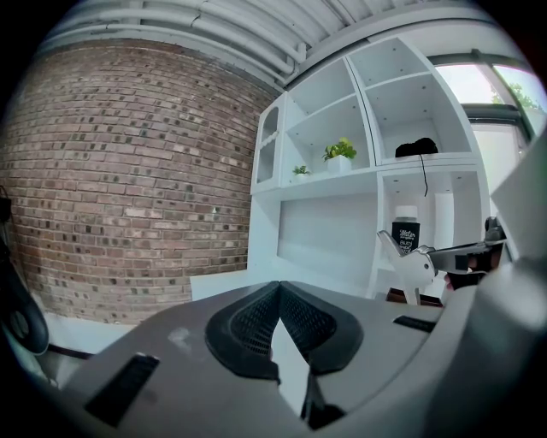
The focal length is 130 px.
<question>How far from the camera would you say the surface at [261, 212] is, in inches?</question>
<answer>33.2 in.</answer>
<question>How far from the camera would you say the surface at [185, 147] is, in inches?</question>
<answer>24.9 in.</answer>
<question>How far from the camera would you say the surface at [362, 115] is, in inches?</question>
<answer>11.9 in.</answer>
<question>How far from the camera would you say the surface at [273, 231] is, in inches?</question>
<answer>36.1 in.</answer>
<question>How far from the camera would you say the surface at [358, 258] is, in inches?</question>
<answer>21.3 in.</answer>
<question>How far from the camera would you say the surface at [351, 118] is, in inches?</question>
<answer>16.6 in.</answer>
